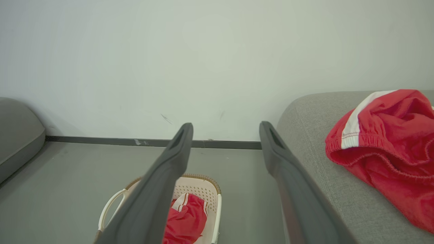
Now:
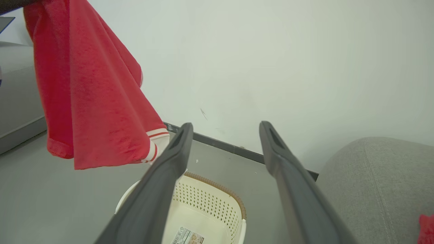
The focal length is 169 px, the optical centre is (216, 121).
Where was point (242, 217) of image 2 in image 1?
[217, 193]
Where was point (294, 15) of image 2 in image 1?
[215, 13]
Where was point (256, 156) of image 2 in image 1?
[226, 144]
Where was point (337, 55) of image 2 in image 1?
[258, 39]
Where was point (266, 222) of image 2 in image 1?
[244, 195]
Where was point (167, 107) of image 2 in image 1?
[130, 122]
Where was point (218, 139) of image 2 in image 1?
hidden
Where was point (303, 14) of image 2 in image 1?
[222, 11]
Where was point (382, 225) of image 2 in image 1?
[311, 155]
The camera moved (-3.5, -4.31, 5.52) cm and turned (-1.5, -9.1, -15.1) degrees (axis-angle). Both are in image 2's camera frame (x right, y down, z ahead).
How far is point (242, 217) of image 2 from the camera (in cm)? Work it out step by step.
In image 1: (217, 193)
Lens distortion: small
Corrected for the turn = (217, 193) rotated by (1.5, 9.1, 15.1) degrees = (225, 189)
Parallax in y = 189 - 217 = -28 px
Pixels from centre = 189 - 121 = 68 px
Depth = (focal length · move down - pixels from centre · move ahead) / parallax = (169 · (-4.31) - 68 · 5.52) / (-28) = (-728.39 - 375.36) / (-28) = -1103.75 / (-28) = 39.4 cm
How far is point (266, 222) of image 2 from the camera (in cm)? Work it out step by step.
In image 1: (244, 195)
Lens distortion: small
Corrected for the turn = (244, 195) rotated by (1.5, 9.1, 15.1) degrees = (251, 200)
Parallax in y = 200 - 222 = -22 px
Pixels from centre = 200 - 121 = 79 px
Depth = (focal length · move down - pixels from centre · move ahead) / parallax = (169 · (-4.31) - 79 · 5.52) / (-22) = (-728.39 - 436.08) / (-22) = -1164.47 / (-22) = 52.9 cm
